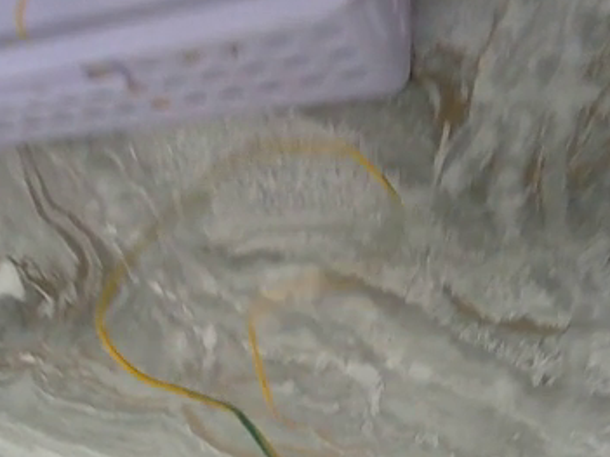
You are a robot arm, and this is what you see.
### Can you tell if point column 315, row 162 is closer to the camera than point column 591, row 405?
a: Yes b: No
b

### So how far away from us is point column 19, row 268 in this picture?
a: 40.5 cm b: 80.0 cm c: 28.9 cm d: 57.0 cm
c

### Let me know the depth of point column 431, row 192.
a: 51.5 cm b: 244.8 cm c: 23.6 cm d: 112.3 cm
c

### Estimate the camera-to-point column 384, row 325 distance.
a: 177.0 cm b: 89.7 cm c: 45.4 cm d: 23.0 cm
d

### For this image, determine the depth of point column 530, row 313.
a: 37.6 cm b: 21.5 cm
b

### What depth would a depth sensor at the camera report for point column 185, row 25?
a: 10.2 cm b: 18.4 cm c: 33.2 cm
b

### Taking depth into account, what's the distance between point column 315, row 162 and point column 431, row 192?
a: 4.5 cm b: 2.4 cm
a

